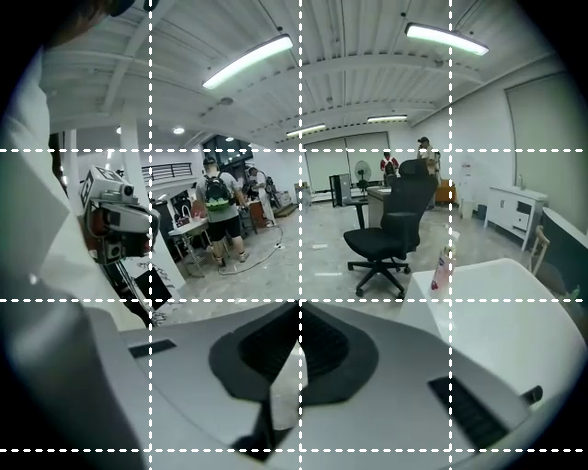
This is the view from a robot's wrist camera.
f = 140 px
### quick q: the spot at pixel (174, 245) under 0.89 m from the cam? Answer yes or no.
no

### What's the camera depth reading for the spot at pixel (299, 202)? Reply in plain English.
The depth is 5.67 m.

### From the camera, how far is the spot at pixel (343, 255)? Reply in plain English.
The spot at pixel (343, 255) sits about 1.77 m away.

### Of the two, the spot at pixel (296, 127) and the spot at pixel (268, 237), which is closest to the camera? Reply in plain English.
The nearer one is the spot at pixel (268, 237).

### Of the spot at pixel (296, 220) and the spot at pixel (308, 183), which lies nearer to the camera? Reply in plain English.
The spot at pixel (296, 220) is closest.

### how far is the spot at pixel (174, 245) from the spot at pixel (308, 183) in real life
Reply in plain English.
Close to 5.06 m.

